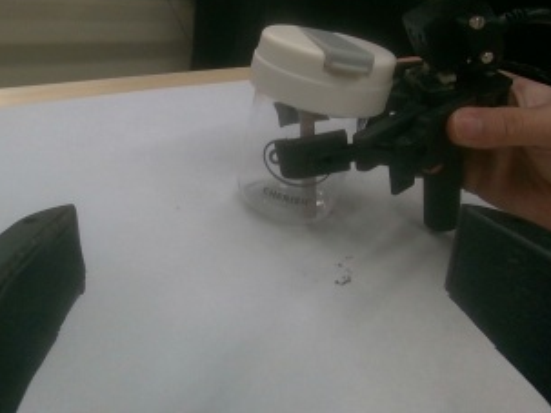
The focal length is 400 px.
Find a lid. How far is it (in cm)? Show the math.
Position in the image: (320, 62)
Opposite edges: (251, 60), (391, 85)
Size in the image = √((391 − 251)² + (85 − 60)²) = 142 px
Real size ≈ 7.7 cm
Distance = focal length × real size ÷ size in the image = 400 × 7.7 ÷ 142 = 21.7 cm
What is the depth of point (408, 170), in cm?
20.4
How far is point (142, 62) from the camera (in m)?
1.715
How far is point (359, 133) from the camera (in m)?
0.212
